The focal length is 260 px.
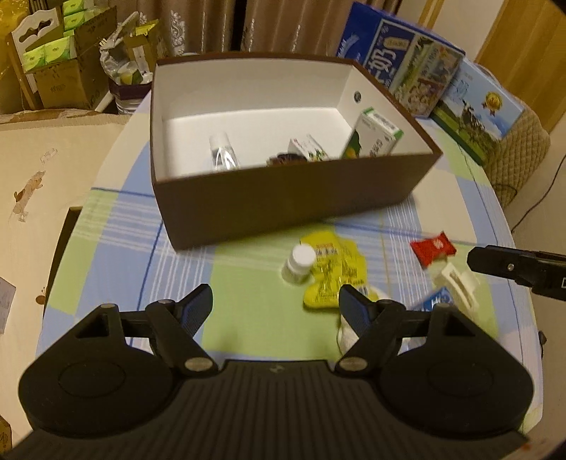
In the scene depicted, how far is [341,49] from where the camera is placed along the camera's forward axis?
0.43m

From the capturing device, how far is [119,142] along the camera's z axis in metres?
0.35

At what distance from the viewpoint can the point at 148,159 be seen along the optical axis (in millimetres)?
347

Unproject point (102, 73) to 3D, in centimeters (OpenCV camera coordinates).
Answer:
(-76.7, -66.3, 82.7)

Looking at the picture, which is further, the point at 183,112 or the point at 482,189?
the point at 482,189

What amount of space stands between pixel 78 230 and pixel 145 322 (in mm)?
276

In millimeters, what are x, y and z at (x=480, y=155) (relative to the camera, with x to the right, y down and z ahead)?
(521, -175, 509)

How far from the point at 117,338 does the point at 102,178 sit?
33.5 cm

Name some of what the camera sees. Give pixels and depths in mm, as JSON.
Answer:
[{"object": "worktop", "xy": [117, 244], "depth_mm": 272}, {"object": "brown box", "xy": [283, 202], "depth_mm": 268}]

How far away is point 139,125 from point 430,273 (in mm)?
513

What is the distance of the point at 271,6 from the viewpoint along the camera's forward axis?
1.06m

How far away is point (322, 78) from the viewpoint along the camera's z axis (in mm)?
417

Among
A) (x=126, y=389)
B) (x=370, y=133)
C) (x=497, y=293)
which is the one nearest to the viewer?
(x=126, y=389)

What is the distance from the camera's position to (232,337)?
245 mm

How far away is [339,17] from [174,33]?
984 millimetres

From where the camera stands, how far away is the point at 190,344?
69mm

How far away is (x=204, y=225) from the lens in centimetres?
25.7

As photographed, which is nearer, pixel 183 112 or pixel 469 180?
pixel 183 112
